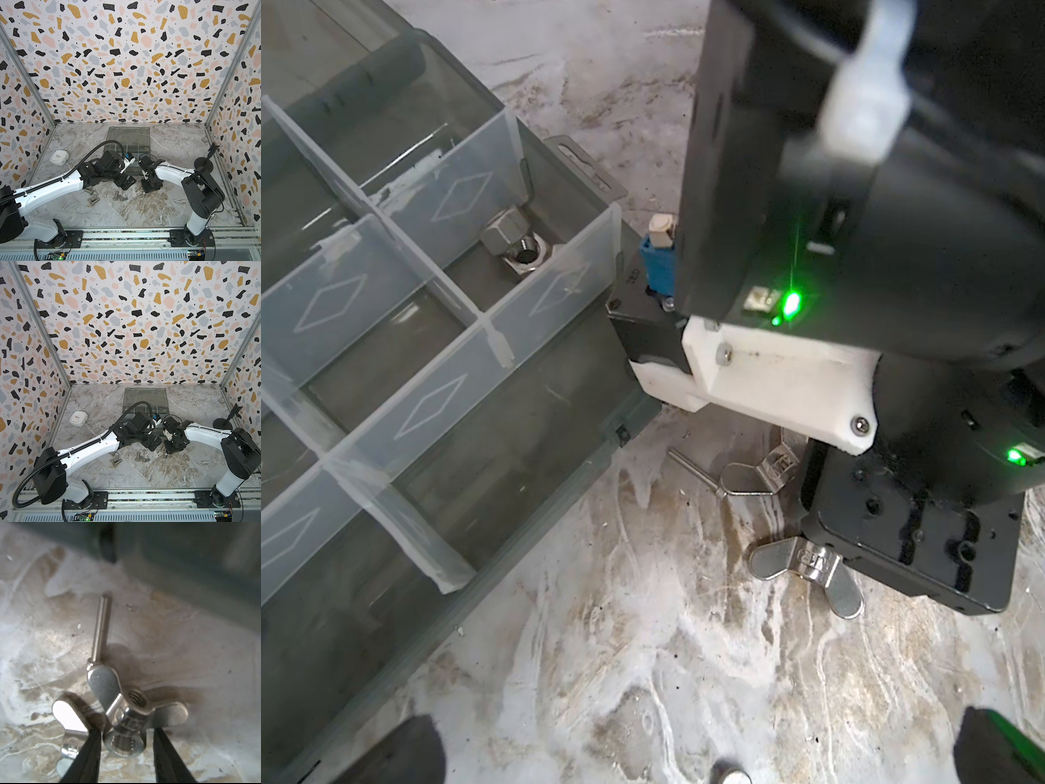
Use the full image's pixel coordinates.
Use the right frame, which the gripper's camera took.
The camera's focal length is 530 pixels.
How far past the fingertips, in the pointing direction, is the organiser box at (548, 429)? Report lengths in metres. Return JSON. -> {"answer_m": 0.175}
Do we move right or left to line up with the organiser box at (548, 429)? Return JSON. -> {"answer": "left"}
